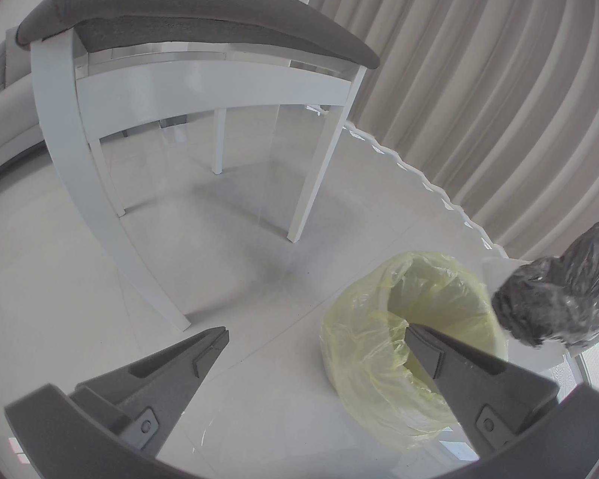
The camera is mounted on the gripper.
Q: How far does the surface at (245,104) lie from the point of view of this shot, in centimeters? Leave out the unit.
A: 14.5
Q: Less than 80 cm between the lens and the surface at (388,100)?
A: no
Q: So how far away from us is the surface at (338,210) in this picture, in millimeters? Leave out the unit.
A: 670
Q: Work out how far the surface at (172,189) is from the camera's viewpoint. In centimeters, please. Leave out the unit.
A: 53.6
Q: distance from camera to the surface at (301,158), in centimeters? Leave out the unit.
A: 85.0
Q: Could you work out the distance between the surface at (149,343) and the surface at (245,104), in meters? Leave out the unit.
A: 0.417
